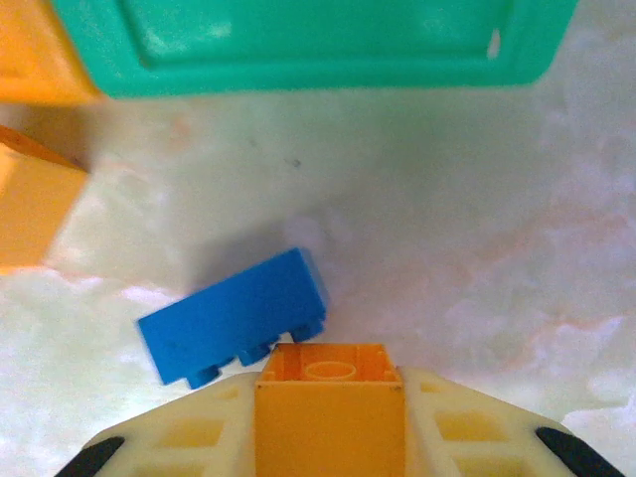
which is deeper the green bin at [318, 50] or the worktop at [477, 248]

The worktop.

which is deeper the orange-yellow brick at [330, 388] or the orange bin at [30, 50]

The orange bin.

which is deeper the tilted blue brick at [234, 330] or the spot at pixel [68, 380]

The spot at pixel [68, 380].

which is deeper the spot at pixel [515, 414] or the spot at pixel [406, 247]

The spot at pixel [406, 247].

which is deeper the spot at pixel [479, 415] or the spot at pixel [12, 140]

The spot at pixel [12, 140].

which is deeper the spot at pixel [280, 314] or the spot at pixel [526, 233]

The spot at pixel [526, 233].

